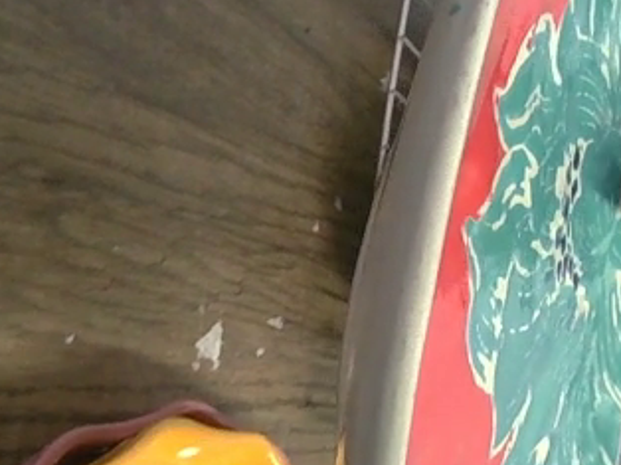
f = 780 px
From the viewpoint of this photo, pixel (52, 319) is 25 cm away.
The camera sees pixel (2, 244) at a depth of 24 cm.
Seen from the camera, of pixel (558, 183) and pixel (266, 220) the further one is pixel (266, 220).
The z-distance from the camera to pixel (552, 424) is 20 cm.
From where the picture was taken, pixel (398, 325) is about 7 cm away.
The distance between the lens and pixel (8, 143) is 24 cm.
Pixel (52, 319) and pixel (2, 244) are 3 cm apart.
